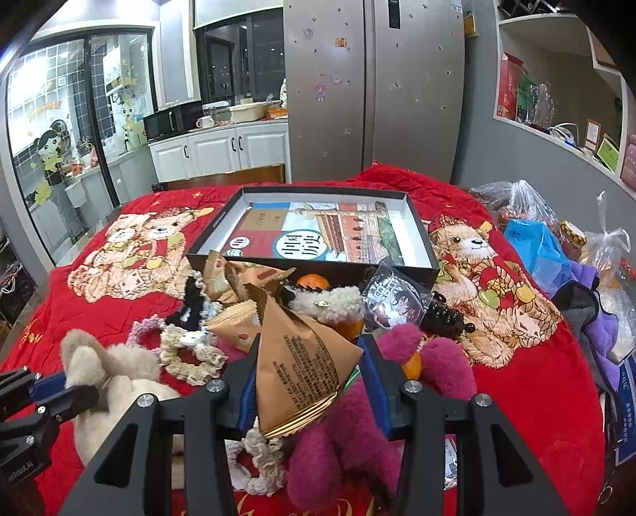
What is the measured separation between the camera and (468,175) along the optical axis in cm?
102.0

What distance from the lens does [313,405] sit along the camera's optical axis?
9.1cm

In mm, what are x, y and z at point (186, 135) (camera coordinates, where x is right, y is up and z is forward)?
(-1003, 1101, 1508)

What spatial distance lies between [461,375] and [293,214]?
350mm

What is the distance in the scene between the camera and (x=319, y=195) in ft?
1.41

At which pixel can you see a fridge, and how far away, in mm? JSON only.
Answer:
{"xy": [374, 87], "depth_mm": 898}

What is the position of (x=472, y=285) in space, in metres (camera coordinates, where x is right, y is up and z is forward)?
(0.216, -0.016, 0.280)

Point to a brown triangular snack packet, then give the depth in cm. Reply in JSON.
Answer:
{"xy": [302, 369], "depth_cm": 9.0}

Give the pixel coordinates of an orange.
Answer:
[313, 283]

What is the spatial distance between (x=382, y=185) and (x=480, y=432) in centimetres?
51.8

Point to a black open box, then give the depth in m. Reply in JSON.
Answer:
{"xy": [417, 230], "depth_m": 0.337}

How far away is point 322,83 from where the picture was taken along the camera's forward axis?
91.9 centimetres

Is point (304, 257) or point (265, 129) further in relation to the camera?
point (265, 129)

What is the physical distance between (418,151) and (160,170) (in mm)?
2039

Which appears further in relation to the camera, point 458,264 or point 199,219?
point 199,219

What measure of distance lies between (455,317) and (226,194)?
0.50 m

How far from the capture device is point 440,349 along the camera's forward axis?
186 mm

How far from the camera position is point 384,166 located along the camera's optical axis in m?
0.51

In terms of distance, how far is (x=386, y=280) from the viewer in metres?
0.23

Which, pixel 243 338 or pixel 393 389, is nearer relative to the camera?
pixel 393 389

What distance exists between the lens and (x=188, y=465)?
1.65 inches

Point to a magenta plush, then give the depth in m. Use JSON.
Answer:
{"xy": [350, 445], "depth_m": 0.120}
